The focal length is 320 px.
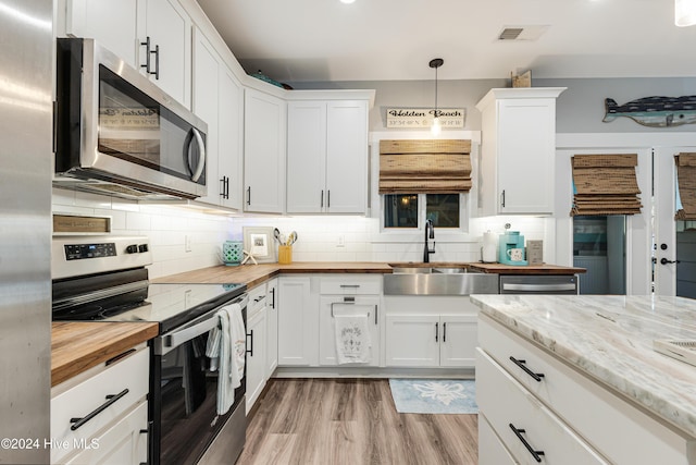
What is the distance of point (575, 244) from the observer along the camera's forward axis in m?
3.32

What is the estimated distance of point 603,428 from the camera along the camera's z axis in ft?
2.26

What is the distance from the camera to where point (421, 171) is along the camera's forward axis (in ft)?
10.7

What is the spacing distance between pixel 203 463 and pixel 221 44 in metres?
2.45

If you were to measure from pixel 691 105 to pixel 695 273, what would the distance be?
5.57 feet

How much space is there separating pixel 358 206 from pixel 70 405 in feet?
8.19

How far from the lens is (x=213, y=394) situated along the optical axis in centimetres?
141

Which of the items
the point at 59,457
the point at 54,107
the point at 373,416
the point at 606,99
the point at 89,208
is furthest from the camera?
the point at 606,99

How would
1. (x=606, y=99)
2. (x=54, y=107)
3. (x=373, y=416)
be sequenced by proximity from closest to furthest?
(x=54, y=107), (x=373, y=416), (x=606, y=99)

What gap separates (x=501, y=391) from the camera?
1138 mm

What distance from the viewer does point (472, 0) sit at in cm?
222

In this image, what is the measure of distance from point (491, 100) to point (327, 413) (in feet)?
9.90

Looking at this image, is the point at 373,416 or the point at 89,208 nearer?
the point at 89,208

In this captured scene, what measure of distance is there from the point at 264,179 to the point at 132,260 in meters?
1.52

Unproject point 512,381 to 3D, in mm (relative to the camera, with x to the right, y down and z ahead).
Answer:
(546, 494, 1072)

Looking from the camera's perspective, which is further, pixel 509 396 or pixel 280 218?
pixel 280 218

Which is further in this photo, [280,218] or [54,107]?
[280,218]

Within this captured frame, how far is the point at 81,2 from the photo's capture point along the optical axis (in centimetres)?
111

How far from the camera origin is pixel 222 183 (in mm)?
2350

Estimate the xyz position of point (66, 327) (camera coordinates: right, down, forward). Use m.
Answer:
(-0.83, 0.28, 0.96)

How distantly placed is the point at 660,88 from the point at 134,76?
181 inches

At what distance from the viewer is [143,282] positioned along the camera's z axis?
1603 millimetres

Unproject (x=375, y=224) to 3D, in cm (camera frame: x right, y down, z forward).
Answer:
(29, -8, 335)
